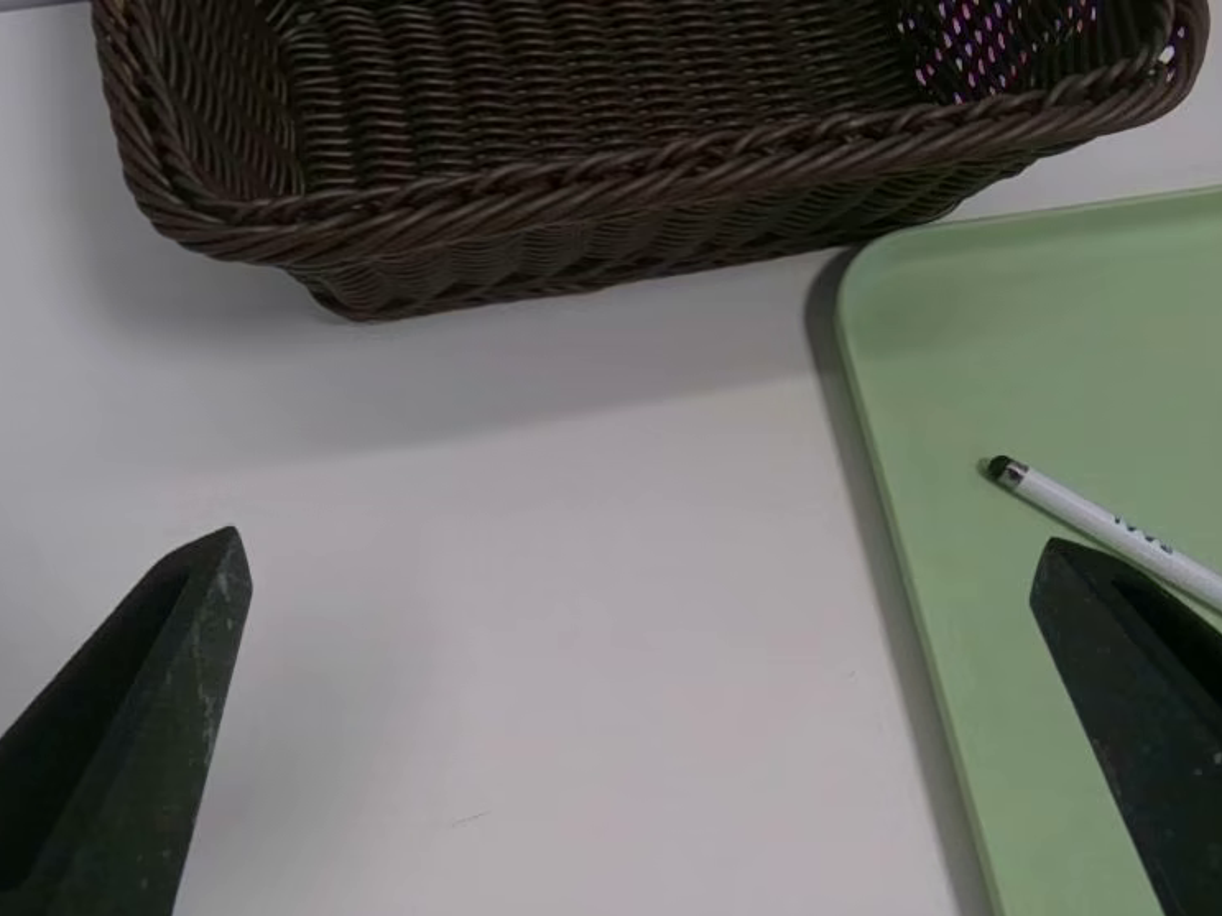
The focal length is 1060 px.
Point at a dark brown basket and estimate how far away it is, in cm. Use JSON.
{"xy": [583, 129], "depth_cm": 38.5}
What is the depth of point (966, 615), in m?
0.337
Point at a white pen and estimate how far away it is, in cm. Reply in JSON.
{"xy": [1036, 487], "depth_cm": 34.4}
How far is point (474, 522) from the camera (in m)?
0.349
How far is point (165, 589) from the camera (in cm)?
10.8
